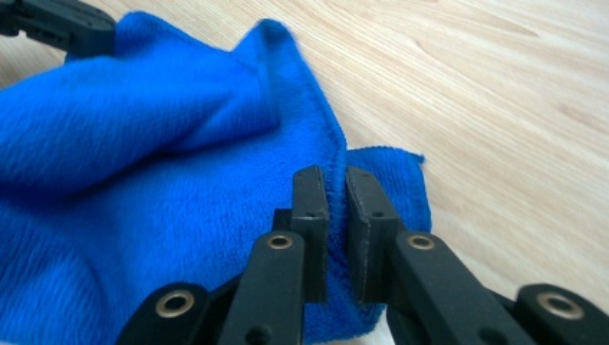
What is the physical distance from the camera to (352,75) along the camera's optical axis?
0.195 metres

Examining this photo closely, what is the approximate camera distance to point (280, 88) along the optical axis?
179 mm

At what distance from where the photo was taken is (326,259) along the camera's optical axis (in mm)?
76

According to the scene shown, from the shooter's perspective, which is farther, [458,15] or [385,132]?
[458,15]

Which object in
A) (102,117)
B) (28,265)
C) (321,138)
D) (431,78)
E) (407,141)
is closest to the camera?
(28,265)

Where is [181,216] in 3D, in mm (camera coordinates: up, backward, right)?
(-19, -135, -53)

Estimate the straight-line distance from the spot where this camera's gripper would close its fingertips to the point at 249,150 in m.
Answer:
0.058

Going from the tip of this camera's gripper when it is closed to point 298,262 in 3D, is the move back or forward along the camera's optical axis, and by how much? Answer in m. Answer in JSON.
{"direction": "back", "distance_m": 0.051}

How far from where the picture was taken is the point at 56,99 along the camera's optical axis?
105mm

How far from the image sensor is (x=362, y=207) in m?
0.080

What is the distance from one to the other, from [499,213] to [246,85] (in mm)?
136

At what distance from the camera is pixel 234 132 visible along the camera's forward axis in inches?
6.08

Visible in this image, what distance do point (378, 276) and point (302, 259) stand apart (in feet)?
0.076

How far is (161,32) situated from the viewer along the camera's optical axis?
0.203 meters

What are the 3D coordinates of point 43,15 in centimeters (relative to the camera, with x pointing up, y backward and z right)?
(8.4, -16.7, -14.0)

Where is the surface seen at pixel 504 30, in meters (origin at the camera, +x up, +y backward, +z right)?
(0.093, -0.205, 0.133)

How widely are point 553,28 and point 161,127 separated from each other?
0.245 metres

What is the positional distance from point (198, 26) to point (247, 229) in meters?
0.197

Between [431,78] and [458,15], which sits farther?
[458,15]

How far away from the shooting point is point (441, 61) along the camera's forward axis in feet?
0.639

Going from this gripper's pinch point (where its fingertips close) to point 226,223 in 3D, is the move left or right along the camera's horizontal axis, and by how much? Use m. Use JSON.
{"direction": "left", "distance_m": 0.038}

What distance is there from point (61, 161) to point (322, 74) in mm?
145

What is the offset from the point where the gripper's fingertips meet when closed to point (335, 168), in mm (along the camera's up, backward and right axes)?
(8, -1, 3)

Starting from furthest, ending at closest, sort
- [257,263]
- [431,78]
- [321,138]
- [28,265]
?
[431,78]
[321,138]
[28,265]
[257,263]

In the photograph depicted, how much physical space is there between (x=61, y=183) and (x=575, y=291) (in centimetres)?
19.5

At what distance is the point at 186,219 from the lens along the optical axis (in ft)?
0.440

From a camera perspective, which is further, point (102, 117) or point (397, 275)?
point (102, 117)
